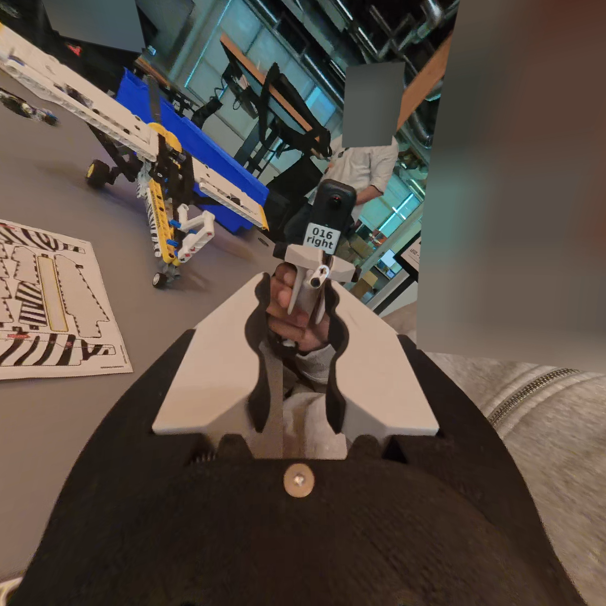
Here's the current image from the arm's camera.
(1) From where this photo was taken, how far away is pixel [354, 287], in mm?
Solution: 4935 mm.
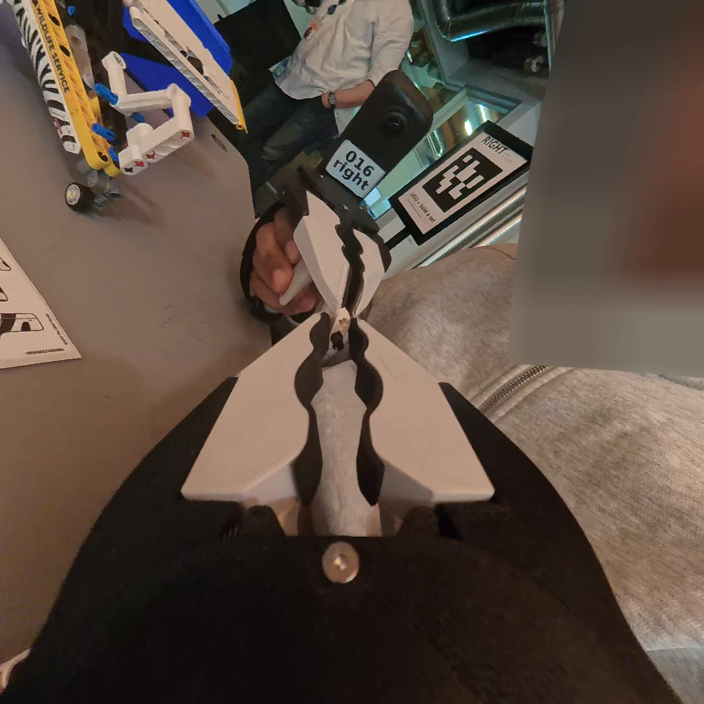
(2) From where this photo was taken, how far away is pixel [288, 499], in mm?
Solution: 69 mm.
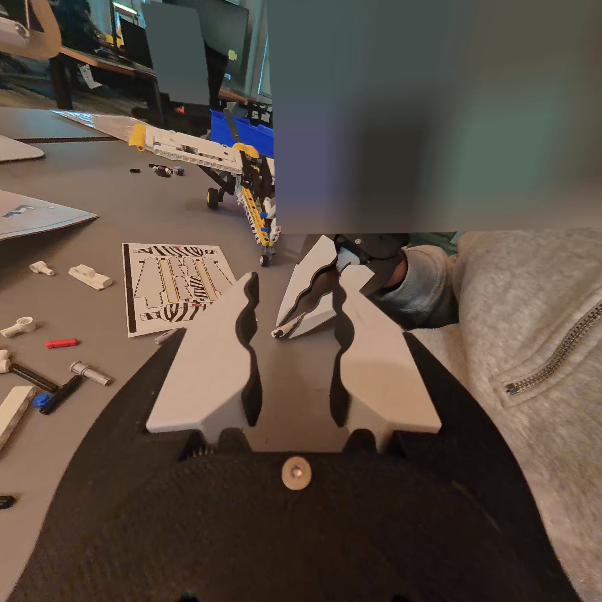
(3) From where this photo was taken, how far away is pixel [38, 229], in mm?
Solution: 227 mm.
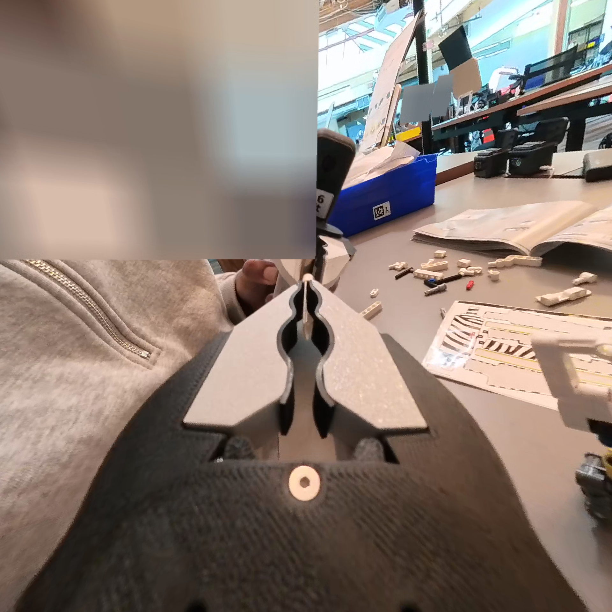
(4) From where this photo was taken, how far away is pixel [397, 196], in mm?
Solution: 569 mm.
